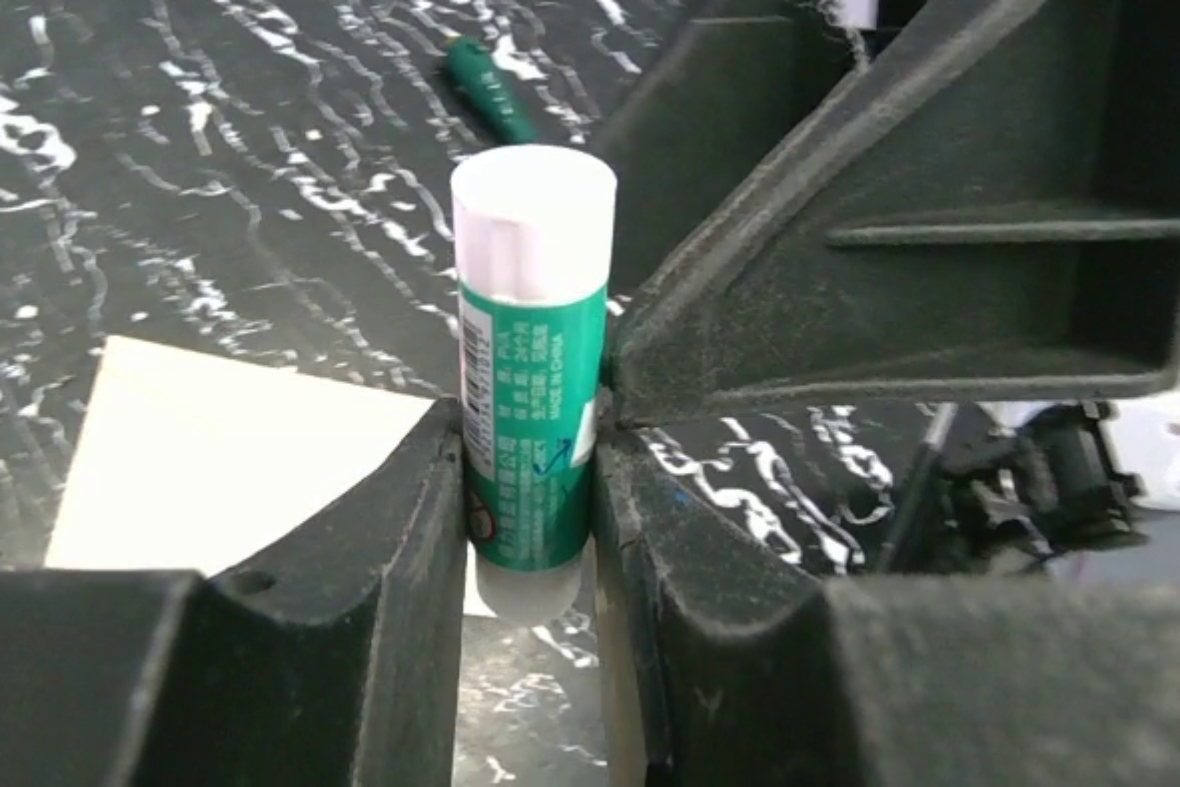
<question>the glue stick at (532, 188) how wide
Give it in centimetres. Just the number.</question>
<answer>1.7</answer>
<question>Compute the depth of the glue stick at (532, 188) in camera coordinates. Give it in centimetres. Just the number.</question>
<answer>9.8</answer>
<question>Guess how far the green screwdriver at (474, 72) is from the lens. Give it in centimetres. Just the number.</question>
<answer>57.0</answer>
